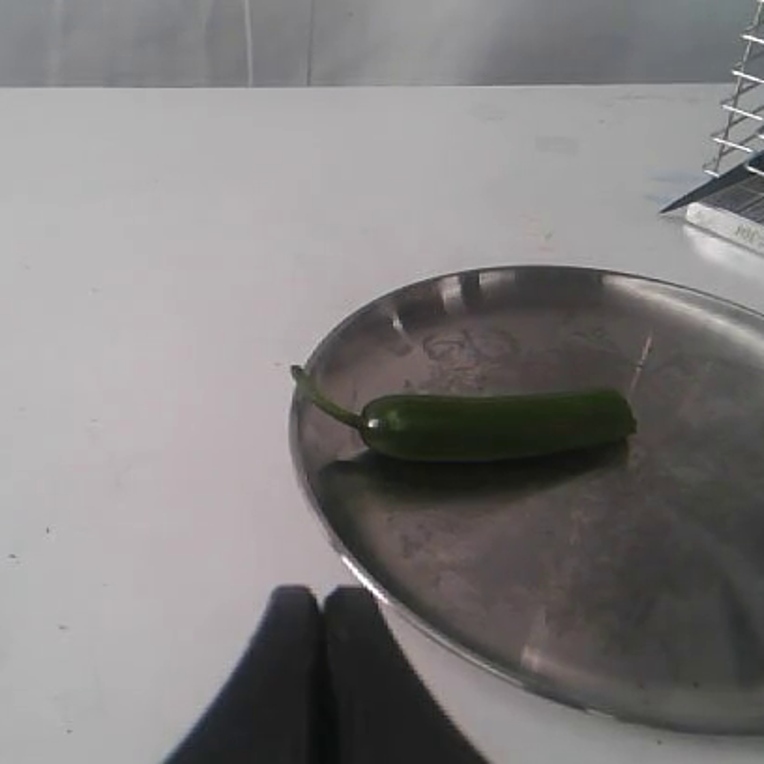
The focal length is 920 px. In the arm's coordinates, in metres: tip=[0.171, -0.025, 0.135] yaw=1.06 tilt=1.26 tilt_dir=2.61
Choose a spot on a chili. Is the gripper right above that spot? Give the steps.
Chili: at (491, 424)
Going straight down, the gripper lands: below the picture
Gap right in the picture: about 0.078 m
Gap up in the picture: about 0.202 m
Picture right, in the arm's axes = (cos(yaw), sin(yaw)) = (cos(1.06), sin(1.06)) = (0.489, 0.872)
Picture up, in the arm's axes = (-sin(yaw), cos(yaw)) = (-0.872, 0.489)
Move = gap right * picture right + gap up * picture up = 0.078 * (0.489, 0.872) + 0.202 * (-0.872, 0.489) = (-0.138, 0.167) m
Target = tip + move = (0.171, -0.025) + (-0.138, 0.167) = (0.033, 0.142) m
Length of the move = sqrt((-0.138)^2 + 0.167^2) = 0.217 m
Lined up (within 0.02 m)? 0.217 >= 0.02, so no
